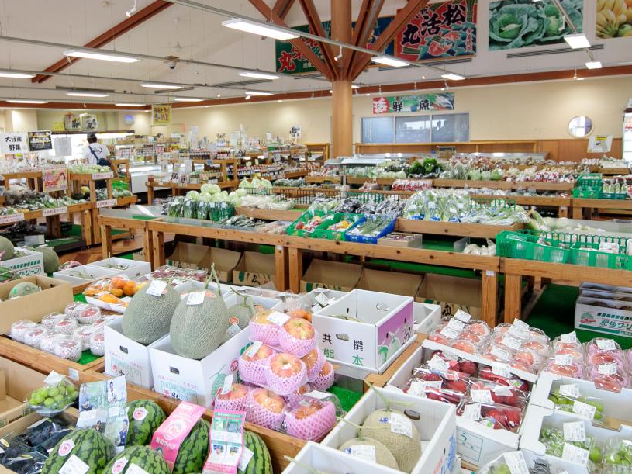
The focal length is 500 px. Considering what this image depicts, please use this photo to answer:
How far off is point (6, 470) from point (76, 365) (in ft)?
1.89

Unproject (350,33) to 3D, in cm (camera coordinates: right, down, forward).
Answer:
(59, -388, 951)

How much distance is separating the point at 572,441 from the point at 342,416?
0.63 meters

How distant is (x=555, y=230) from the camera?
158 inches

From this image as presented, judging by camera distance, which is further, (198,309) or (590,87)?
(590,87)

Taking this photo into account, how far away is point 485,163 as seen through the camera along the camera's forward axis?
9689mm

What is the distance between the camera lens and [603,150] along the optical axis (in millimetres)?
13693

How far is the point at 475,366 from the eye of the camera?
214cm

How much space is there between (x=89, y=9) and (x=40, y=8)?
1.13m

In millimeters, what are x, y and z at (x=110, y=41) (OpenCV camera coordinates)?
(-5501, -5230, 12265)

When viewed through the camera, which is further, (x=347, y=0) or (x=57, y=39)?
(x=57, y=39)

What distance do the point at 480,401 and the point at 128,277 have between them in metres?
2.16

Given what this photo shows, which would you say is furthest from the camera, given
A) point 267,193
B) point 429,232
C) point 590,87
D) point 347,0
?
point 590,87

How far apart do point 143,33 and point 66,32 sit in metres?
2.32

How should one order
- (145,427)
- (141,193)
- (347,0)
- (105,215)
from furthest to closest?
(141,193), (347,0), (105,215), (145,427)

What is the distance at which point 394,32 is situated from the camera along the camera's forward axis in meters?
9.12

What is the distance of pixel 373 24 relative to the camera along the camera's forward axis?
9632 millimetres

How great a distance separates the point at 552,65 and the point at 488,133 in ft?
7.89

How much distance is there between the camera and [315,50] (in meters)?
11.2

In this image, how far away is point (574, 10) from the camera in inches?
421

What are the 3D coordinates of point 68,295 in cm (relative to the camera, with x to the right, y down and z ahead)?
(-135, 32, 258)

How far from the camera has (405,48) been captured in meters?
12.1

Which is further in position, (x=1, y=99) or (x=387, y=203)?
(x=1, y=99)
